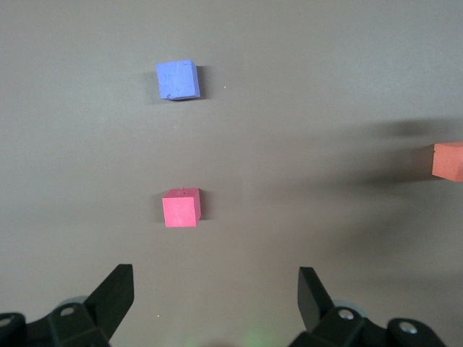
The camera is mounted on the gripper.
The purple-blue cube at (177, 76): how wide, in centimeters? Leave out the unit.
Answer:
6.6
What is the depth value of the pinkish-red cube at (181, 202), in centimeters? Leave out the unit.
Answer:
52.4
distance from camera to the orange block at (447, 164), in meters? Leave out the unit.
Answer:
0.511
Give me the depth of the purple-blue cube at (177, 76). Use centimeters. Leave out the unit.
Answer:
47.5
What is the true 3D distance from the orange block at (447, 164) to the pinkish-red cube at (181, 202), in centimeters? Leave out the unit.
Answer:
49.6
